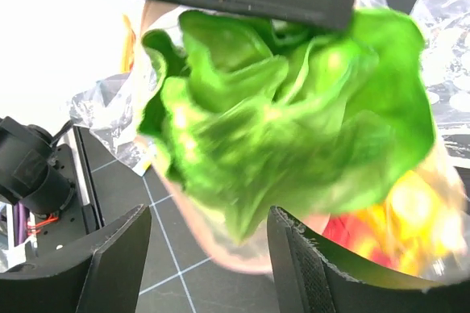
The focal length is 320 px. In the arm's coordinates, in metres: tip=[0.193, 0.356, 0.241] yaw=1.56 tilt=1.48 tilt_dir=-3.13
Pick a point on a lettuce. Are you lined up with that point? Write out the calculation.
Lettuce: at (276, 113)
Going straight down, the gripper lands at: (254, 311)
Offset right in the picture ≈ 0.037 m
Offset up in the picture ≈ 0.020 m
Picture right, in the arm's axes = (cos(yaw), sin(yaw)) = (cos(1.56), sin(1.56)) = (0.011, 1.000)
Picture up, in the arm's axes = (-sin(yaw), cos(yaw)) = (-1.000, 0.011)
Move = offset right × picture right + offset up × picture up = 0.037 × (0.011, 1.000) + 0.020 × (-1.000, 0.011) = (-0.020, 0.037) m
New position = tip + move = (0.193, 0.356) + (-0.020, 0.037) = (0.173, 0.393) m
Length of the move = √((-0.020)² + 0.037²) = 0.042 m
Lined up (within 0.02 m)? 0.042 ≥ 0.02, so no
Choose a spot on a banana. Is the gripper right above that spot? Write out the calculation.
Banana: at (413, 202)
Going straight down, the gripper lands at: (254, 311)
Offset right in the picture ≈ 0.110 m
Offset up in the picture ≈ 0.019 m
Picture right, in the arm's axes = (cos(yaw), sin(yaw)) = (cos(1.56), sin(1.56)) = (0.011, 1.000)
Picture up, in the arm's axes = (-sin(yaw), cos(yaw)) = (-1.000, 0.011)
Move = offset right × picture right + offset up × picture up = 0.110 × (0.011, 1.000) + 0.019 × (-1.000, 0.011) = (-0.018, 0.110) m
New position = tip + move = (0.193, 0.356) + (-0.018, 0.110) = (0.175, 0.466) m
Length of the move = √((-0.018)² + 0.110²) = 0.111 m
Lined up (within 0.02 m)? 0.111 ≥ 0.02, so no
